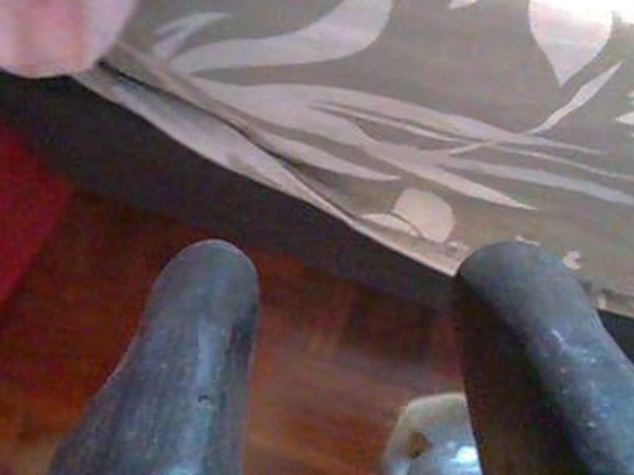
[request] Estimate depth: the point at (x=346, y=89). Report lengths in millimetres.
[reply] It's roughly 239 millimetres from the lens.
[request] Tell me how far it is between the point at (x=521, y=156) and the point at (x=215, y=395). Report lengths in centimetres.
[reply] The distance is about 20.1 centimetres.
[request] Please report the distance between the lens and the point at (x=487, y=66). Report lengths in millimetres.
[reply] Somewhere near 204 millimetres.
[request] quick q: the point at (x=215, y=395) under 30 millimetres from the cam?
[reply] Nope
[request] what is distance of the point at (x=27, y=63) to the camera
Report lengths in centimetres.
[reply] 19.1 centimetres.
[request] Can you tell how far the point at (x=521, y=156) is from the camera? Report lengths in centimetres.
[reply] I'd estimate 24.2 centimetres.
